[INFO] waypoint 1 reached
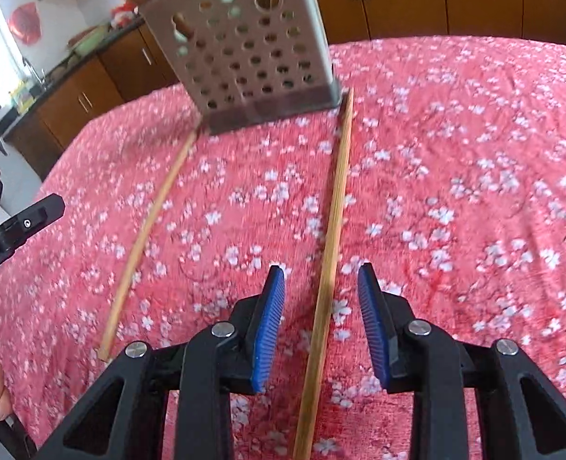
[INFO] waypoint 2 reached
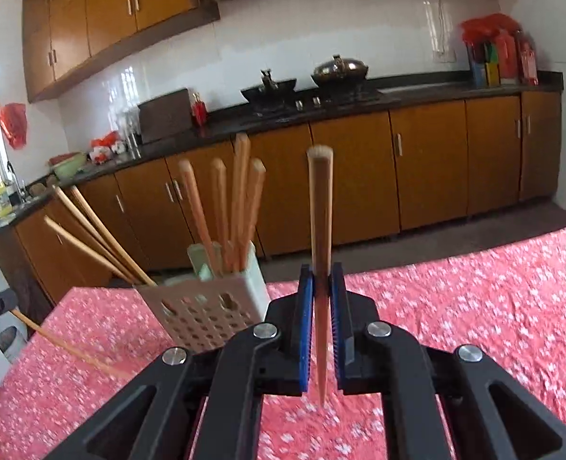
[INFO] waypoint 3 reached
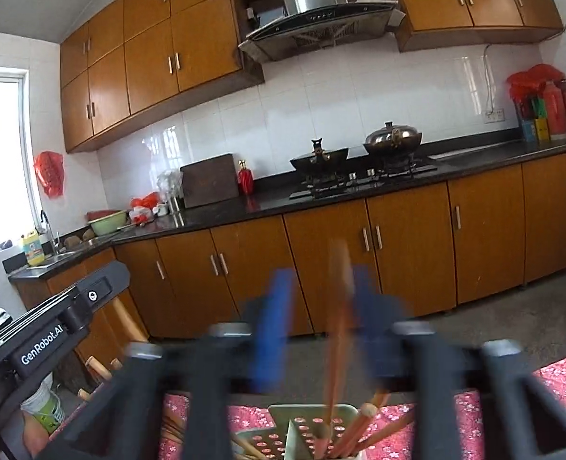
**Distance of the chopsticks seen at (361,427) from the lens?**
10.8 cm

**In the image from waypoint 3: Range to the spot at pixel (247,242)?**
142.6 cm

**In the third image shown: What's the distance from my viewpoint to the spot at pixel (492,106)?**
144.1 cm

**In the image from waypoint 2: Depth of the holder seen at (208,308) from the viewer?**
29.6 cm

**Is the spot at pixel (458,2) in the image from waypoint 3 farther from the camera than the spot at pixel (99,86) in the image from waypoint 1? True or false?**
False

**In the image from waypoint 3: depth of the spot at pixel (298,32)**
128.1 cm

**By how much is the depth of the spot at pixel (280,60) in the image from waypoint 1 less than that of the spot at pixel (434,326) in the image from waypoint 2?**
11.4 cm

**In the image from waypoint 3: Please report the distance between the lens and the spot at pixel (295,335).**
158.0 cm

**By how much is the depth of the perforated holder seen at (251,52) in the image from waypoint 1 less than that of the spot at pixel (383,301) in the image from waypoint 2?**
18.5 cm

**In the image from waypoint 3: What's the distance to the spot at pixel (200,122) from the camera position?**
191.7 cm

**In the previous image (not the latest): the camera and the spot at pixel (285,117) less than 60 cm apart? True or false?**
False

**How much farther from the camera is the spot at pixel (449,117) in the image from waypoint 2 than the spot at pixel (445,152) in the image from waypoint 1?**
103.0 cm

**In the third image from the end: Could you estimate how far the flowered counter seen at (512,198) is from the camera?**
13.1 cm

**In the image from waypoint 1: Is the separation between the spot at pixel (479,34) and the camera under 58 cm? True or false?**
False

